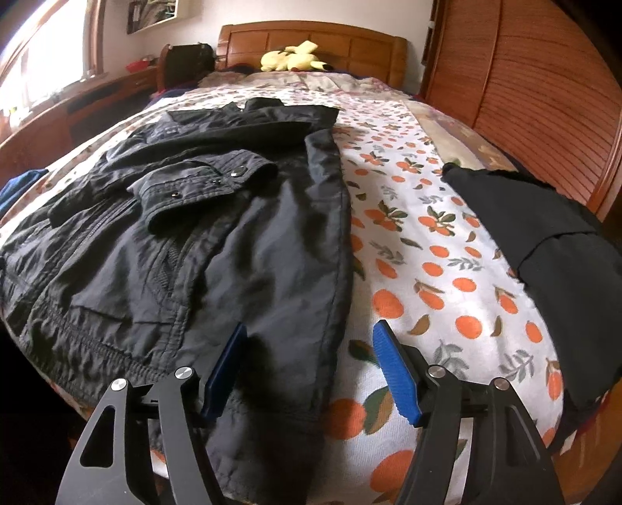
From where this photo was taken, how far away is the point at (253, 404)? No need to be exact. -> The distance from the camera to the point at (253, 404) is 9 centimetres.
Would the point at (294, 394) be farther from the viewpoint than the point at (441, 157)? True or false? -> false
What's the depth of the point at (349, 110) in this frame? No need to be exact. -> From where the picture was taken, the point at (349, 110) is about 64 centimetres away.
